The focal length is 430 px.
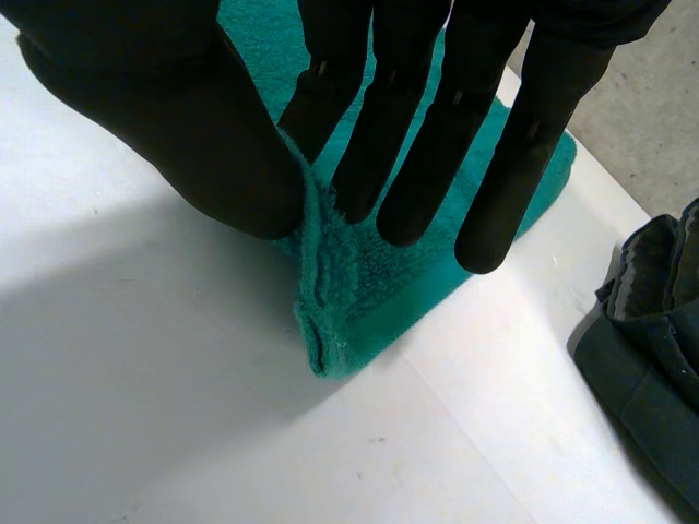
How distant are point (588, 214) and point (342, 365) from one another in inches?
13.58

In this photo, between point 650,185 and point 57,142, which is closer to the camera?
point 57,142

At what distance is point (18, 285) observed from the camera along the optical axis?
0.109 m

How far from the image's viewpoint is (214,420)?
116 mm

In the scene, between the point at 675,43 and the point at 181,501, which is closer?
the point at 181,501

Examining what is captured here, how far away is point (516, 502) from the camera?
156 mm

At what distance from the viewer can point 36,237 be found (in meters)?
0.116

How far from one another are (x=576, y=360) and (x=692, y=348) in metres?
0.050

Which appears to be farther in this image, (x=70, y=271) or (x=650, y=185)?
(x=650, y=185)

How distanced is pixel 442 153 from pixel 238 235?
0.072 m

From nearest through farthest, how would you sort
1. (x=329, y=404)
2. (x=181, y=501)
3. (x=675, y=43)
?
(x=181, y=501)
(x=329, y=404)
(x=675, y=43)

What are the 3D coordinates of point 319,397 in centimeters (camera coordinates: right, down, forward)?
(-0.8, 4.4, 13.5)

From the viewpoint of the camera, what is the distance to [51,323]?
0.355 ft

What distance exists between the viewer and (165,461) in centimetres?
10.6

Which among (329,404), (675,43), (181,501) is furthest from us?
(675,43)

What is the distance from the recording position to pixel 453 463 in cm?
15.0

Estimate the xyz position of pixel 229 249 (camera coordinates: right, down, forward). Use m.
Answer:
(-0.038, -0.003, 0.143)

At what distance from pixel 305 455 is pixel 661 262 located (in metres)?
0.308

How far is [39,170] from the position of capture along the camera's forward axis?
124 mm

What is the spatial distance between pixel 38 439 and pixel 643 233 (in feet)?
1.322

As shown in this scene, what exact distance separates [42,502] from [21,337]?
38mm

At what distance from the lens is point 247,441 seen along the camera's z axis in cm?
11.8

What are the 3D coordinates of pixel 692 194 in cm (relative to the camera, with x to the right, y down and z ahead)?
(43.5, -8.0, 53.3)
